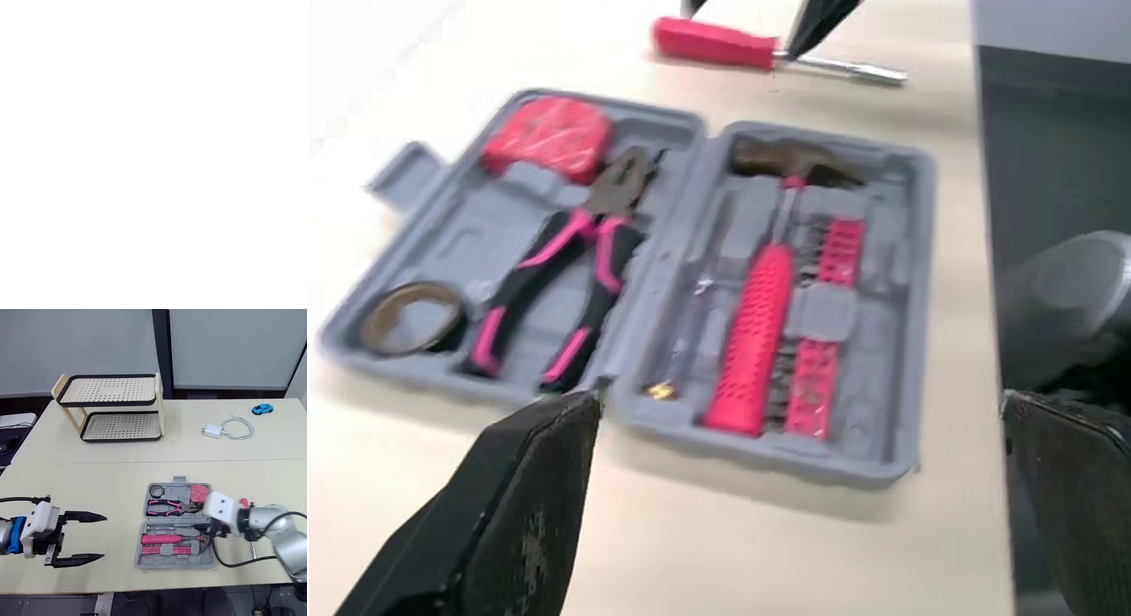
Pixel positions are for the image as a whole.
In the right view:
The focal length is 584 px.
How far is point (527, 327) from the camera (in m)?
0.254
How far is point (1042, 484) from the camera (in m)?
0.090
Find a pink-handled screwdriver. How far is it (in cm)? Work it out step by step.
Position in the image: (708, 39)
Opposite edges: (654, 34), (904, 73)
Span in pixels = √((904 - 654)² + (73 - 34)²) = 253 px
Real span ≈ 17.1 cm
Depth = focal length · real span / span in pixels = 584 · 17.1 / 253 = 39.5 cm
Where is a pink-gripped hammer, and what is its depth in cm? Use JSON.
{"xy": [751, 330], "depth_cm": 24.3}
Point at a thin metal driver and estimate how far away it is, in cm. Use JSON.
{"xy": [680, 349], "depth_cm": 24.3}
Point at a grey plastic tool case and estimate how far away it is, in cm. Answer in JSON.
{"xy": [468, 242], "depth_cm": 28.3}
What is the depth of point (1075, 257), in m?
0.387
